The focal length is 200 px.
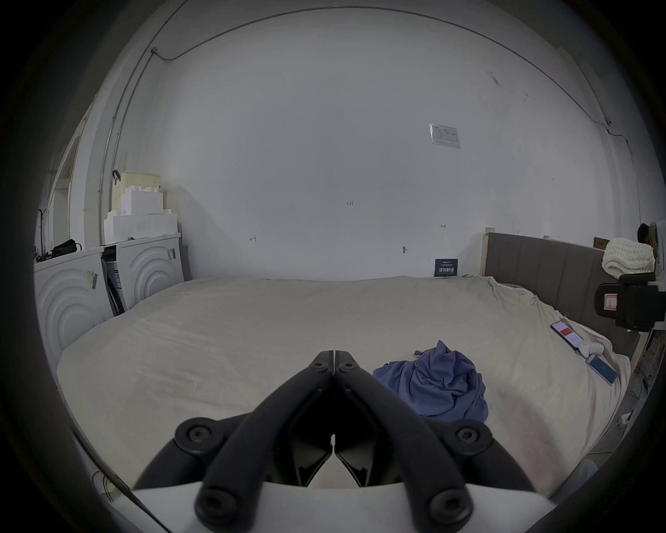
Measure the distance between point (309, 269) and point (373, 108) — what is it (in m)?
1.167

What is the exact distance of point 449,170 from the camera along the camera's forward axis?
1.056 meters

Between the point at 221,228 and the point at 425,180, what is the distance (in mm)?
1421

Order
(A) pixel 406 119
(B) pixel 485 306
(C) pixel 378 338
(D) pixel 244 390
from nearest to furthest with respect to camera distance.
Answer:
(D) pixel 244 390 → (C) pixel 378 338 → (B) pixel 485 306 → (A) pixel 406 119

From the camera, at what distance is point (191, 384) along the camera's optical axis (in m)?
0.318

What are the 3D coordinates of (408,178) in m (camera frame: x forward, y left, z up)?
(1.096, -0.466, 0.557)

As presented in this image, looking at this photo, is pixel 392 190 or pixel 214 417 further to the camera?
pixel 392 190

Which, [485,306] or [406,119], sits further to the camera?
[406,119]

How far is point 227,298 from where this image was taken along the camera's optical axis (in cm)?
83.8

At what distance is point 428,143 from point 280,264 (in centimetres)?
127.9

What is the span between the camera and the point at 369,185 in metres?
1.125

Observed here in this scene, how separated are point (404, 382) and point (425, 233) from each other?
1057 millimetres

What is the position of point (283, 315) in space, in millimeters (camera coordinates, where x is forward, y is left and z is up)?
(696, 186, -177)

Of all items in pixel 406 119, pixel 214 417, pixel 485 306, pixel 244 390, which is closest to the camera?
pixel 214 417

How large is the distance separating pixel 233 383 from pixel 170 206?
65.06 inches

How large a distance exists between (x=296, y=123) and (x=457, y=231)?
128.9cm

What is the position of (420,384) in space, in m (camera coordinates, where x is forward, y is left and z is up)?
(0.269, -0.145, -0.194)

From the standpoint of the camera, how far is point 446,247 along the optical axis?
116.4 centimetres

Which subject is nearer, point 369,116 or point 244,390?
point 244,390

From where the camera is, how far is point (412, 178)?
3.588 feet

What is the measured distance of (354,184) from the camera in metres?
1.130

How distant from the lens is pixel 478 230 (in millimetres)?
1116

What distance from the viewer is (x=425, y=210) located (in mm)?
1128
